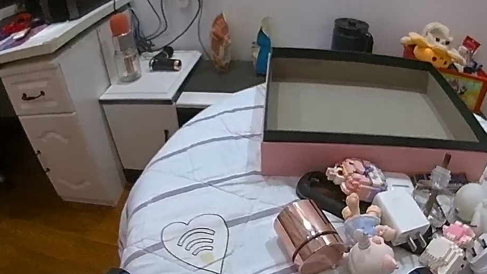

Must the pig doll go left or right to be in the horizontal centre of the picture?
left
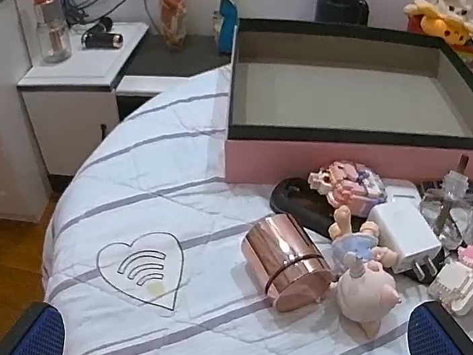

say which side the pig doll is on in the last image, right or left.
right
